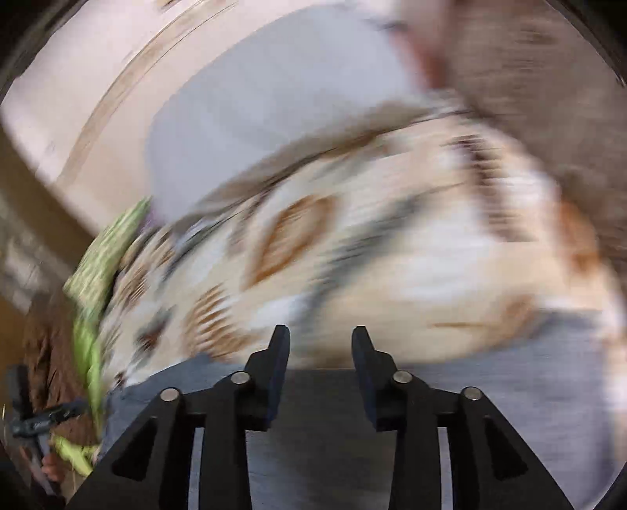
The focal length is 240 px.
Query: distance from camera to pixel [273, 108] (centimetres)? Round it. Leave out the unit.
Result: 34
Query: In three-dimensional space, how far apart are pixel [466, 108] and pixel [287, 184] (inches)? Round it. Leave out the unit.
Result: 15
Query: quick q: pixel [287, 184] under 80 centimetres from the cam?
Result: Yes.
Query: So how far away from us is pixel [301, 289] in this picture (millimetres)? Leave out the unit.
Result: 270
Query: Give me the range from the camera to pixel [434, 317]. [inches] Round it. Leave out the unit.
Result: 7
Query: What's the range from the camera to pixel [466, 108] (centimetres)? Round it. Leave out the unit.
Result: 31
